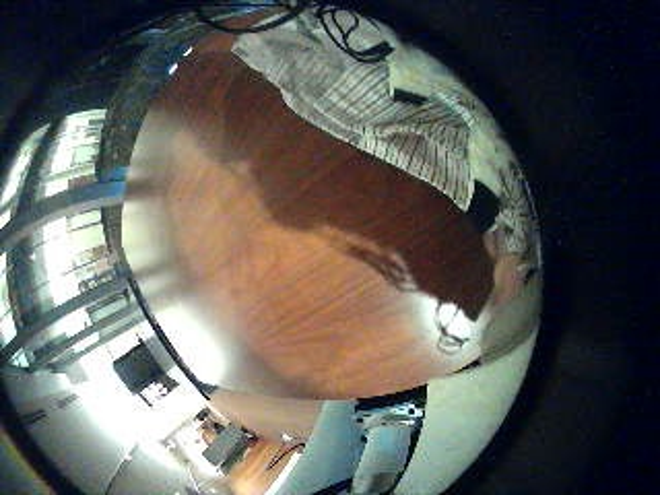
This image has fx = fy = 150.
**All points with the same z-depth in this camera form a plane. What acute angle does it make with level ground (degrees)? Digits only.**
13

